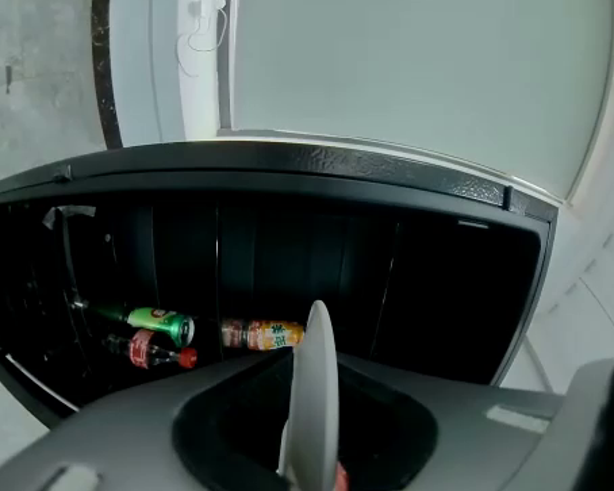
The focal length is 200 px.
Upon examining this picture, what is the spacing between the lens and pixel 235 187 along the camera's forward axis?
0.122m

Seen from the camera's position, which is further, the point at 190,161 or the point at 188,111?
the point at 188,111

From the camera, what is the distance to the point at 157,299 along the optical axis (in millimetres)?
397

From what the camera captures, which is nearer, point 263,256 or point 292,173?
point 292,173

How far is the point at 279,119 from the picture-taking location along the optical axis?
0.681 meters

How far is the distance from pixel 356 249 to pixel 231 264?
27.0 cm

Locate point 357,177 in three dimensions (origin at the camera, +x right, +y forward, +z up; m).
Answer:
(0.032, 0.123, 0.042)

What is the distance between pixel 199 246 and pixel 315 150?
358 millimetres

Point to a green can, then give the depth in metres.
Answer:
(161, 325), 0.267 metres

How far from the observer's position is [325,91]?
0.621 m

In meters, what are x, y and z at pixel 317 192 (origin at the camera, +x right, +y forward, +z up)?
(0.006, 0.124, 0.033)

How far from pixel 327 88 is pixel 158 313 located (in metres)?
0.807

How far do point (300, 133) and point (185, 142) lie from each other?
2.274ft

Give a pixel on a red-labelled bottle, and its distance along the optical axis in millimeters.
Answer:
[148,352], 212 millimeters

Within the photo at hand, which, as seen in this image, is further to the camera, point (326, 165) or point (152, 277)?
point (152, 277)

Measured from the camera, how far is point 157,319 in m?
0.275

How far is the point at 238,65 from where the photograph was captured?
1.838 feet

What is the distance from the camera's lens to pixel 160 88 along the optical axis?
45.2 cm

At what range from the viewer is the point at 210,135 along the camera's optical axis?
707 millimetres
